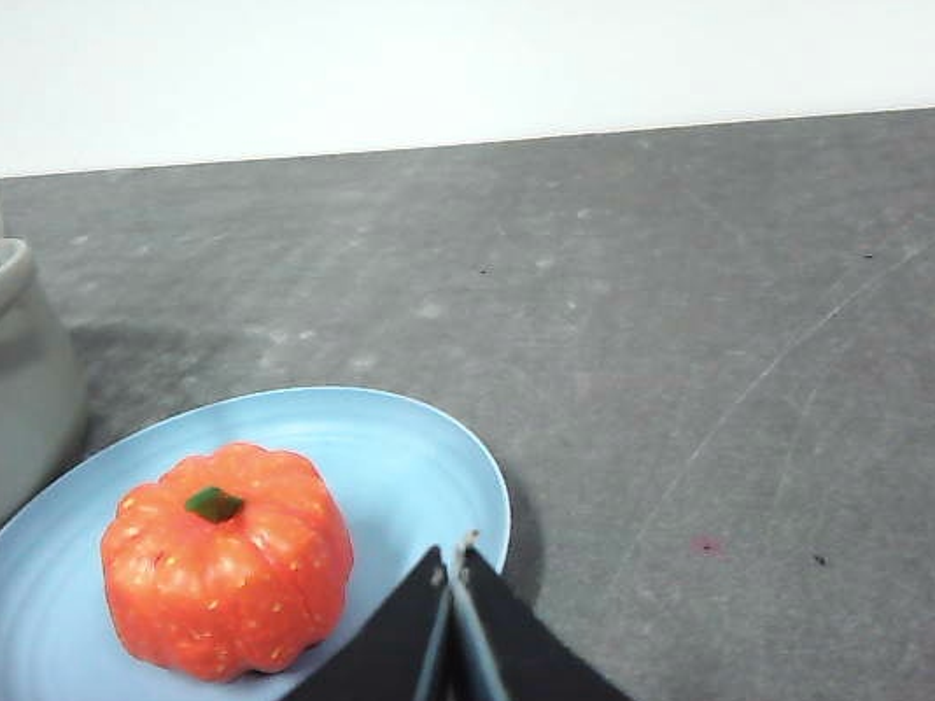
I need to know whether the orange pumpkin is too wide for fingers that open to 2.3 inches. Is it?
Yes
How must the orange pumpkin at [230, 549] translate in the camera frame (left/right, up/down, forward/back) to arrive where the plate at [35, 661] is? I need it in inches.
3.1 inches left, then 1.8 inches down, then 1.5 inches forward
